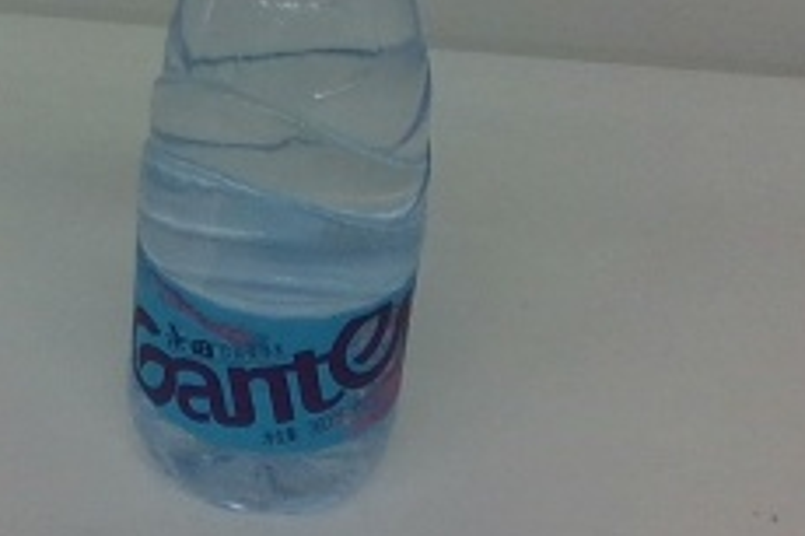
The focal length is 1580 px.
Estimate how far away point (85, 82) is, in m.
0.569
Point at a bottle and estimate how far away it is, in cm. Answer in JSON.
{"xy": [285, 152], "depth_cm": 32.9}
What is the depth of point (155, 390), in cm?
36.6
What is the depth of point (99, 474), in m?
0.390
